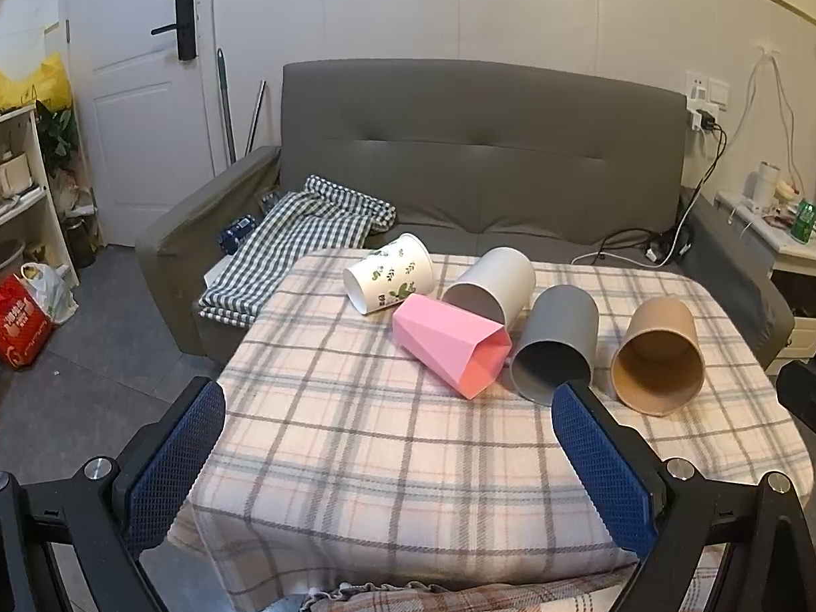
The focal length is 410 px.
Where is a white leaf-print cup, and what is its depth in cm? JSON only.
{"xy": [390, 272], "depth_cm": 41.8}
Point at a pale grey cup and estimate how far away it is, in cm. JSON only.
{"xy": [493, 282], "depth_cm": 36.6}
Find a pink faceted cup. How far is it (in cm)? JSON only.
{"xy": [451, 354], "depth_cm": 31.7}
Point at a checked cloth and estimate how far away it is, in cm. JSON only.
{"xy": [296, 237], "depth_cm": 92.0}
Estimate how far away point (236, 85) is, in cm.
120.6
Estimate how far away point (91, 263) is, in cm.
159.1
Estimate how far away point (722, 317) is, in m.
0.404
